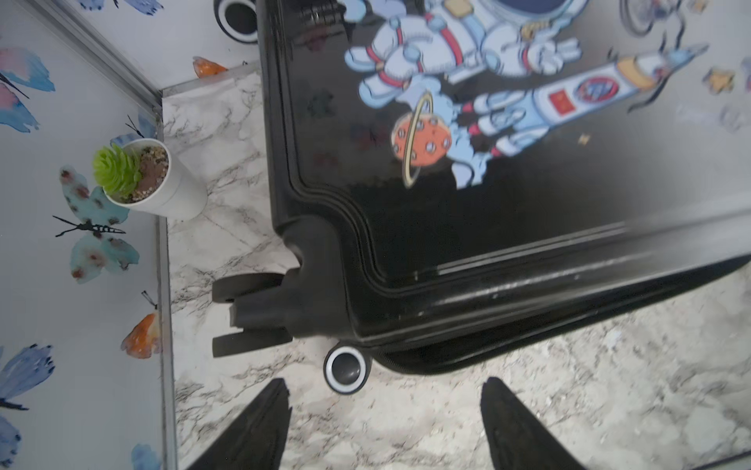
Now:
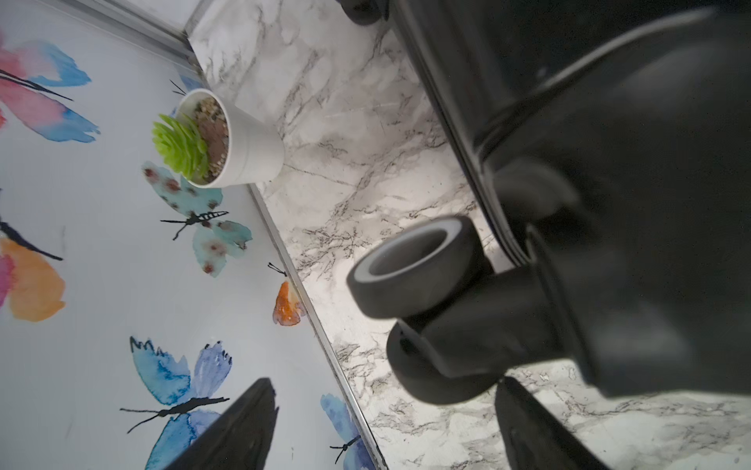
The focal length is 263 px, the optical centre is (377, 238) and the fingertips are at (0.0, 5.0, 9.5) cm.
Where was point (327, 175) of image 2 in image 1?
[234, 233]
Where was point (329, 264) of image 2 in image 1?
[205, 303]
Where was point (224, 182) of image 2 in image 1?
[140, 207]
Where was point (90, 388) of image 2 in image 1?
out of view
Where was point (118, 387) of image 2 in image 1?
out of view
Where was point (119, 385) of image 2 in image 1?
out of view
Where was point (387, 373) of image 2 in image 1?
[221, 418]
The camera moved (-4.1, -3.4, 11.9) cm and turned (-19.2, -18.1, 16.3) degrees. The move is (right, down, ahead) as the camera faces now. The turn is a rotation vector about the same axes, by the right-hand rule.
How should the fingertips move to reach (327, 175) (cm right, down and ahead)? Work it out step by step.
Match in image 1: (234, 233)
Lens distortion: small, but non-square pixels can throw off triangulation
Depth: about 32.2 cm
Right of the camera: about -6.1 cm
Down from the camera: about -7.2 cm
Offset = (right, down, depth) - fingertips = (-6.1, -7.2, 32.2) - (0.0, 5.0, 9.5) = (-6.1, -12.2, 22.7) cm
Would the fingertips close on that exact spot? no
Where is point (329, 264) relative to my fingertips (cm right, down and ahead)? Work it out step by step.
Match in image 1: (205, 303)
Lens distortion: small, but non-square pixels can throw off triangulation
Depth: about 33.7 cm
Right of the camera: about -6.2 cm
Down from the camera: about 3.1 cm
Offset = (right, down, depth) - fingertips = (-6.2, 3.1, 33.7) - (0.0, 5.0, 9.5) = (-6.2, -1.9, 24.2) cm
Would the fingertips close on that exact spot? no
